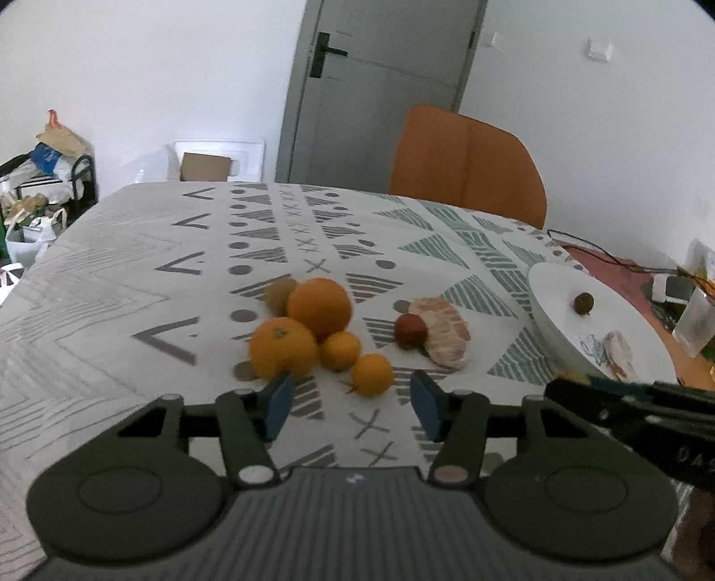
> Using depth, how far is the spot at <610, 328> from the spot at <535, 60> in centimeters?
~129.2 cm
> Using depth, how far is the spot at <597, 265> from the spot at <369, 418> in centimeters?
~59.5 cm
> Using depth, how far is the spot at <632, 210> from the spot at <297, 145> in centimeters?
~142.6 cm
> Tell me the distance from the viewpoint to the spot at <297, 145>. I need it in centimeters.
~147.8 cm
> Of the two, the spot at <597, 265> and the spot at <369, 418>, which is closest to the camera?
The spot at <369, 418>
